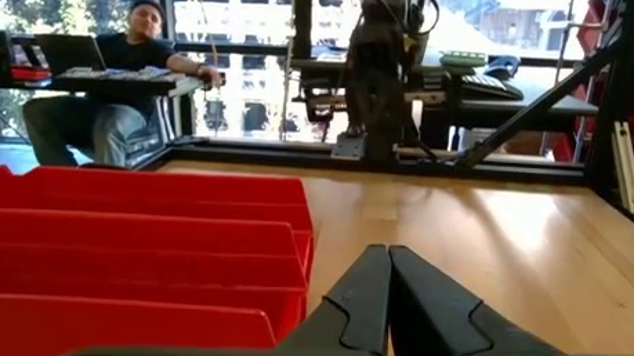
Input: Find the difference in distance from the camera, point (142, 89) versus point (608, 115).
Output: ~5.2 ft.
Input: Which sits in front relative to the camera, point (194, 24) or point (83, 324)?
Output: Point (83, 324).
Input: Please determine how far apart point (142, 89) and point (608, 115) are.
Output: ~6.8 ft.
Input: Give me the direct distance from point (125, 117) to point (427, 174).
Output: ~7.1 ft.
Input: In this picture, how far from the camera is point (427, 174)?
Output: ~2.5 ft.
Input: So how far away from us is point (93, 127) in this picture?
Output: ~8.5 ft.
